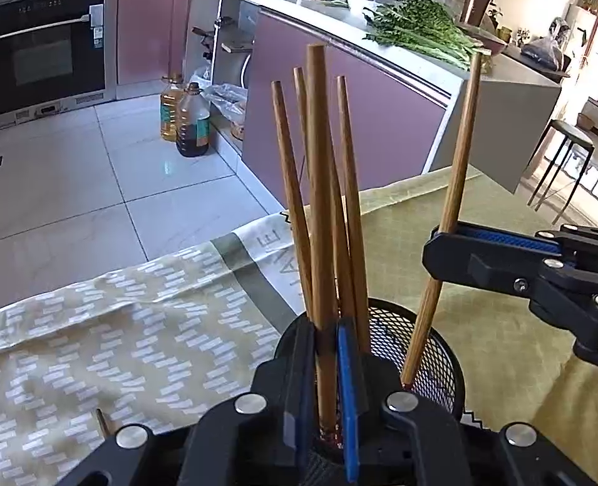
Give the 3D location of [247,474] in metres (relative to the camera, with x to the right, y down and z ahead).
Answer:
(-0.011, 0.047, 0.068)

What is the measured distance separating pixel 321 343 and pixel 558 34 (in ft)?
21.877

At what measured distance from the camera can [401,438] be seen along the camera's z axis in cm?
7.1

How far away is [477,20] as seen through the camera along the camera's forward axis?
3.135 ft

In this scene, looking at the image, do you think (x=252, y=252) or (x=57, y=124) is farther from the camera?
(x=57, y=124)

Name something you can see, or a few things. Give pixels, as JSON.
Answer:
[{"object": "round black mesh holder", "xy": [436, 362]}]

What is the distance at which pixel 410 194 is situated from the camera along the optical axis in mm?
429

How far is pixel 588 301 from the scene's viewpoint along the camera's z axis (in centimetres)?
9.2

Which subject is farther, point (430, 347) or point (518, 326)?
point (518, 326)

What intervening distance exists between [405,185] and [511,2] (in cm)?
523.9

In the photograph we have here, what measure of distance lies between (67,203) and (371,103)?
1238 millimetres

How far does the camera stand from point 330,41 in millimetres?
888

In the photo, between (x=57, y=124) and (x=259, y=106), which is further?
(x=57, y=124)

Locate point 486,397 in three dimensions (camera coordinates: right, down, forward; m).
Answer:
(0.142, 0.120, 0.254)

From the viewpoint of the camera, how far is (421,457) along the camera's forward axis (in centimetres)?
6.1

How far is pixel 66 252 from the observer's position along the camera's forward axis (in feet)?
3.910

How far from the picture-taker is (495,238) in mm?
137

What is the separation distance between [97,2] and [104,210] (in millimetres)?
1194
